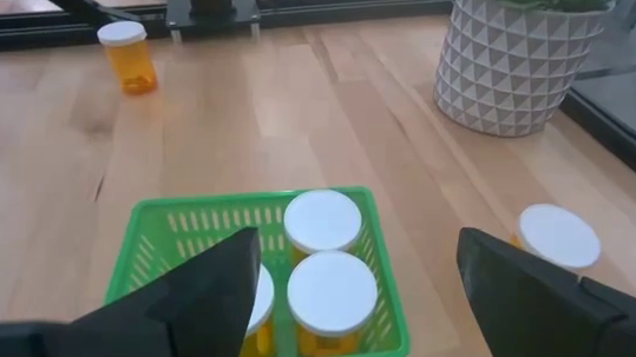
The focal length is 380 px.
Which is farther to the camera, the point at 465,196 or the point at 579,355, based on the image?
the point at 465,196

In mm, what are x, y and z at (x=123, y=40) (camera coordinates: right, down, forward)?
(-195, -138, 388)

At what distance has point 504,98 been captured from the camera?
355 mm

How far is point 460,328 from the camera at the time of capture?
0.801ft

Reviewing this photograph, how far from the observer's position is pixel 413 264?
279 mm

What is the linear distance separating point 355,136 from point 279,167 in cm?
8.8

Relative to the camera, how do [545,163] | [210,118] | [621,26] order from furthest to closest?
[621,26] → [210,118] → [545,163]

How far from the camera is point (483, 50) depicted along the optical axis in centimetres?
34.2

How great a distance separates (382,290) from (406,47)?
407mm

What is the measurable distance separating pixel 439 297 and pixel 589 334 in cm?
21.2

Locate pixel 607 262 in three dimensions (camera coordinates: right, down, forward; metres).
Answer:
(0.219, 0.063, 0.282)

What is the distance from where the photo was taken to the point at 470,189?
334 mm

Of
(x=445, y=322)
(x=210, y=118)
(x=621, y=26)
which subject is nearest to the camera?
(x=445, y=322)

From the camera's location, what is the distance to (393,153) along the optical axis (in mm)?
366

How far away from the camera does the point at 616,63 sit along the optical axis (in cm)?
248.4

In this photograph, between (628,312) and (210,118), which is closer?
(628,312)

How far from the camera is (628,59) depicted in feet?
8.302

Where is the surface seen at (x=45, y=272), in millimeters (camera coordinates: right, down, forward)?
(-192, 66, 270)

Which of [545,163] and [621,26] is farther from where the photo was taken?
[621,26]

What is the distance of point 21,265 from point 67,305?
5.6 cm

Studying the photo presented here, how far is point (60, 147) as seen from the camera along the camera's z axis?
0.364 metres

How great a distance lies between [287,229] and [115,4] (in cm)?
54.2

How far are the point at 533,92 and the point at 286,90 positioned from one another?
0.254m
